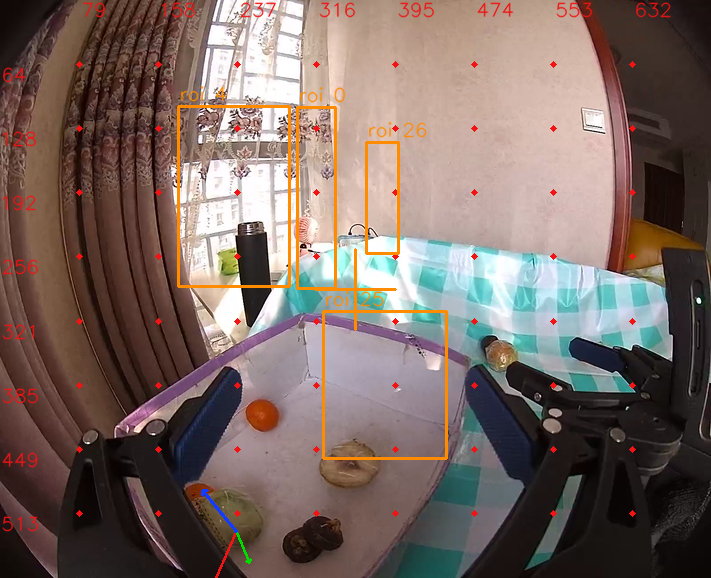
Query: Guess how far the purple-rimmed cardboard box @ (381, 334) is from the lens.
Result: 13.7 in
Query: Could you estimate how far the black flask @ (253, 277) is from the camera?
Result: 20.4 in
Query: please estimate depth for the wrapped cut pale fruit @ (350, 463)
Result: 9.8 in
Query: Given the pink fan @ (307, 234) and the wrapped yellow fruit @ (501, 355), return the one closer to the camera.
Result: the wrapped yellow fruit
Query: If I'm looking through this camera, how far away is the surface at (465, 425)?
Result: 12.6 in
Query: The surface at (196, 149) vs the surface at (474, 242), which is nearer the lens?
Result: the surface at (196, 149)
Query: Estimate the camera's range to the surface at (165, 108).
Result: 19.1 in
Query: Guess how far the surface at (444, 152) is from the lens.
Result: 39.8 in
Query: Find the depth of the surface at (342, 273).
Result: 19.2 in
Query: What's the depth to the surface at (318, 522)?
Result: 7.1 in
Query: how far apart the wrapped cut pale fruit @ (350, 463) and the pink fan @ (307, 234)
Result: 30.2 in
